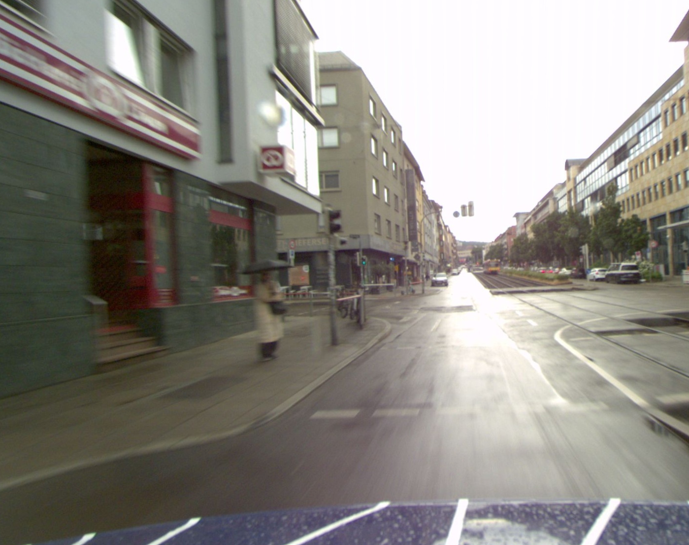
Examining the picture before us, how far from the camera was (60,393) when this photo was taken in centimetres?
788

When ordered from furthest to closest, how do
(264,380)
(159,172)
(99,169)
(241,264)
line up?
(241,264)
(159,172)
(99,169)
(264,380)

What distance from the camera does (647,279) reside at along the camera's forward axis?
114ft

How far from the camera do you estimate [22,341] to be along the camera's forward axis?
7373 millimetres

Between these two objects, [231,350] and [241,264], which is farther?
[241,264]

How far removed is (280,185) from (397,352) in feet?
21.7

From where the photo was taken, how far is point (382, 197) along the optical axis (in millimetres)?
37755

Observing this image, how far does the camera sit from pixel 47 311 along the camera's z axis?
7.86 metres

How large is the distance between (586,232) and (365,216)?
1669 inches

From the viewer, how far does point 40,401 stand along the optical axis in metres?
7.42

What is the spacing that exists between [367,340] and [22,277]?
6.46 meters

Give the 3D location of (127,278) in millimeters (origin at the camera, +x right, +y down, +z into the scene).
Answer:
(-3953, 127, 10249)

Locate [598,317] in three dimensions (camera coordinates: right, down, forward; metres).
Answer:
(8.12, 1.46, 12.77)

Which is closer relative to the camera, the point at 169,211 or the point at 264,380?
the point at 264,380

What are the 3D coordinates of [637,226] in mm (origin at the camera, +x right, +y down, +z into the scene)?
(28332, -4517, 37701)

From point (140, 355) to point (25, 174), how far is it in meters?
3.60

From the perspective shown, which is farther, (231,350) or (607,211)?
(607,211)

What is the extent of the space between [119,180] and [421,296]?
23.0 metres

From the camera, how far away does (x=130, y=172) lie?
418 inches

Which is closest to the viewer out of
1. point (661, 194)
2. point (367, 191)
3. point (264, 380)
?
point (264, 380)

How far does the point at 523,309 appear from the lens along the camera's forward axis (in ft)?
56.4

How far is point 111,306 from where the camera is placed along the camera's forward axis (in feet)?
33.8

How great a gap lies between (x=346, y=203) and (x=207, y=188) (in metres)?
22.4
